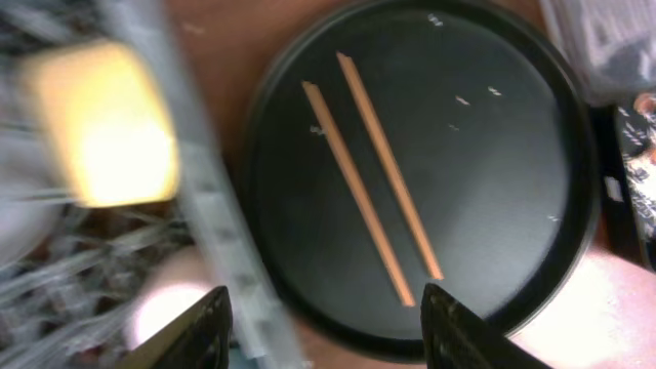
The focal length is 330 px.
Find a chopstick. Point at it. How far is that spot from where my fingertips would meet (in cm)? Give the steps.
Where the fingertips would meet: pixel (325, 302), depth ~ 9.5 cm
Chopstick: pixel (340, 152), depth ~ 32.9 cm
Forward = object depth - fingertip depth = 32.9 - 9.5 = 23.4 cm
Right of the fingertips ~ 1.3 cm
Down from the fingertips ~ -6.6 cm
Distance = sqrt(forward**2 + right**2 + down**2) = sqrt(23.4**2 + 1.3**2 + (-6.6)**2) = 24.3 cm
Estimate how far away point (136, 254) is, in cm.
30.0
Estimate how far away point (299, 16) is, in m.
0.320
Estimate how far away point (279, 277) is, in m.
0.317
